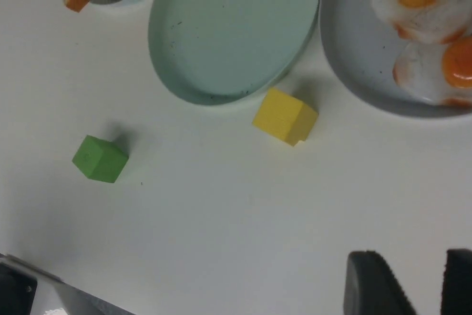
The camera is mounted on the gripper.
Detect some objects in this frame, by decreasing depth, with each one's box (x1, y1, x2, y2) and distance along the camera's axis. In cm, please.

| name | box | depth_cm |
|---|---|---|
| green cube | [72, 135, 128, 183] | 44.1 |
| light green plate | [148, 0, 318, 105] | 43.1 |
| yellow cube | [253, 88, 318, 146] | 33.9 |

